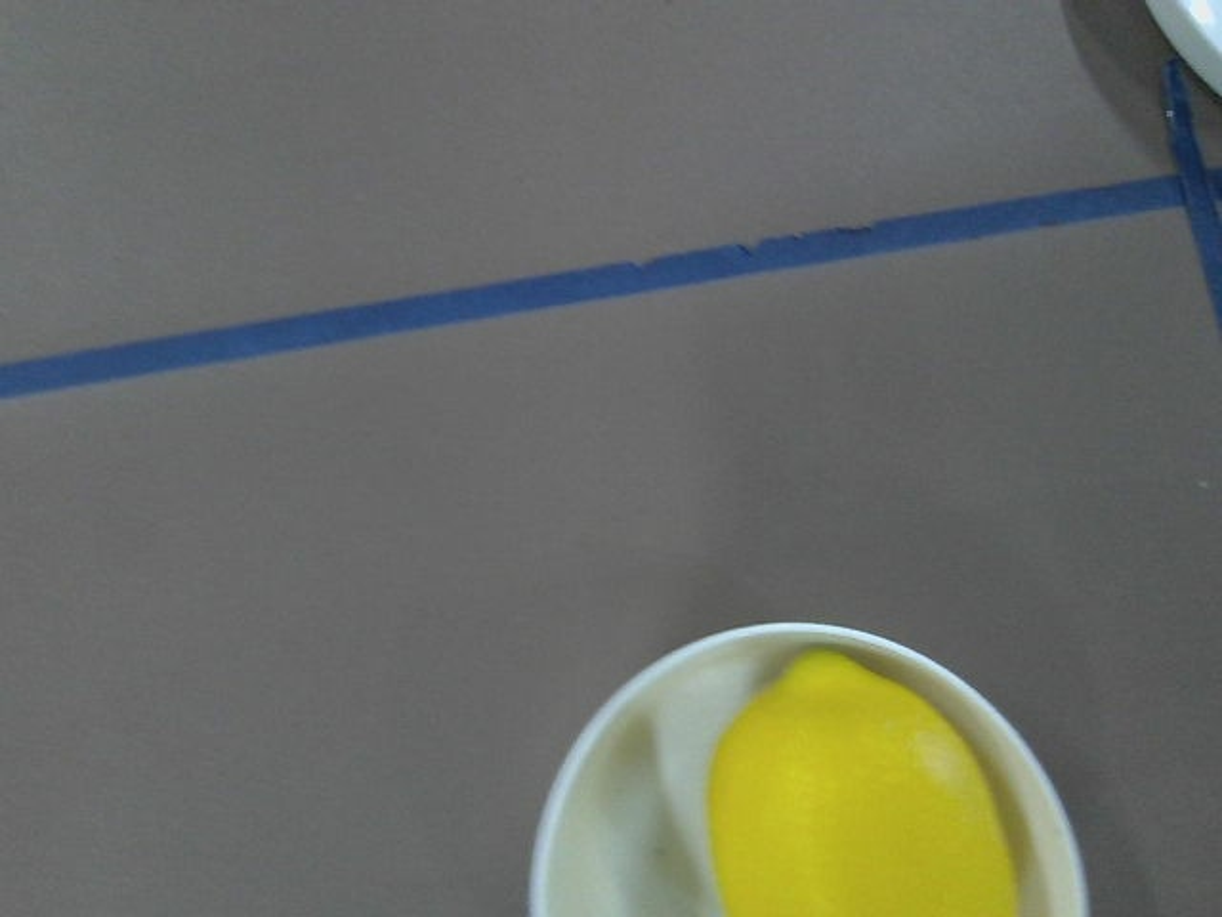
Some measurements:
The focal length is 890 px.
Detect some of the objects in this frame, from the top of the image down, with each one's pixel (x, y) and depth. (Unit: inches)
blue tape: [1198, 186]; 10.2 in
blue tape: [417, 312]; 10.0 in

